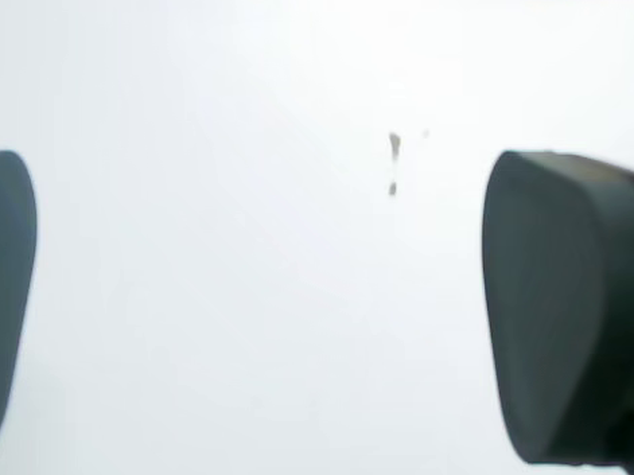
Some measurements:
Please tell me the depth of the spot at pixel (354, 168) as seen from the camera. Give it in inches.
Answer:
It's 9.1 in away.
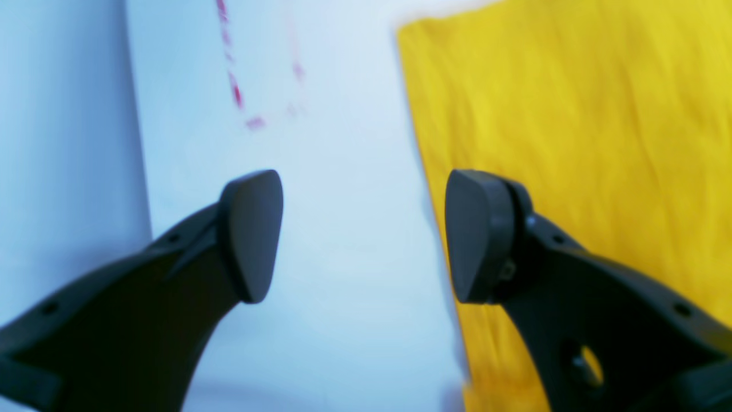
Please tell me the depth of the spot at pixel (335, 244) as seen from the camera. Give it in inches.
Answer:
It's 11.1 in away.
